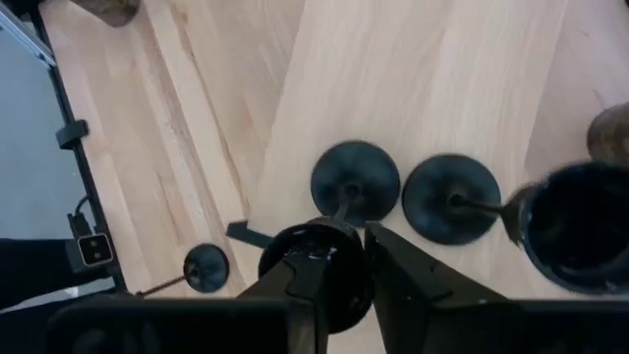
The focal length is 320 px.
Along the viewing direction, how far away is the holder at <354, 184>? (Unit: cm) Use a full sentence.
The holder at <354, 184> lies at roughly 24.1 centimetres from the camera.
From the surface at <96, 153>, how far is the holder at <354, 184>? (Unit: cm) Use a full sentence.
The distance from the surface at <96, 153> to the holder at <354, 184> is 45.4 centimetres.
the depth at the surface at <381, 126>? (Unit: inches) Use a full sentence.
Along the camera's viewing axis, the surface at <381, 126> is 10.0 inches out.
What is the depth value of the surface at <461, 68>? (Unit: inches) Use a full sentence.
The surface at <461, 68> appears at a camera distance of 9.5 inches.
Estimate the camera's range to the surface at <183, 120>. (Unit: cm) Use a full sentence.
The surface at <183, 120> sits 46.2 centimetres from the camera.
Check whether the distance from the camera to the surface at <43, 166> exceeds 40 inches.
yep
